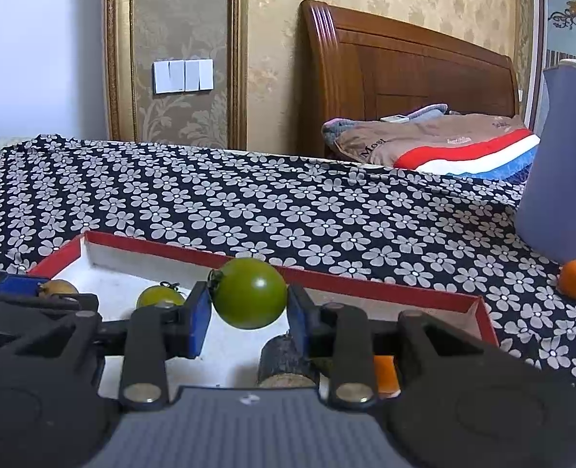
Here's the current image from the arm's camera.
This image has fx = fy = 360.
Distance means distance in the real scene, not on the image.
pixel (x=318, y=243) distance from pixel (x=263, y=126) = 0.893m
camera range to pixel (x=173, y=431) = 0.048m
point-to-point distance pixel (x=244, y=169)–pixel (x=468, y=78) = 1.632m
